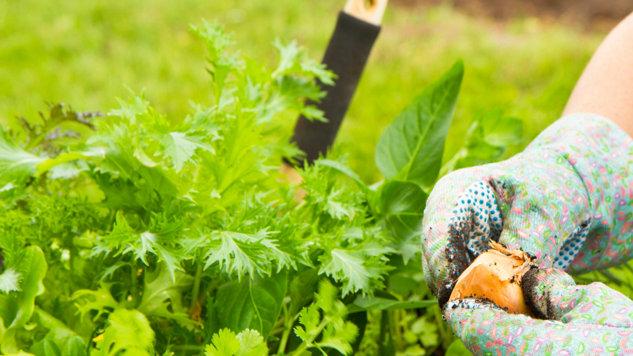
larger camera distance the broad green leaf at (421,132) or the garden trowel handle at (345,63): garden trowel handle
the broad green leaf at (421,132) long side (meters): 0.091
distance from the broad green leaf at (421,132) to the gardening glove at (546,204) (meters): 0.133
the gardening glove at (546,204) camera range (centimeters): 60.6
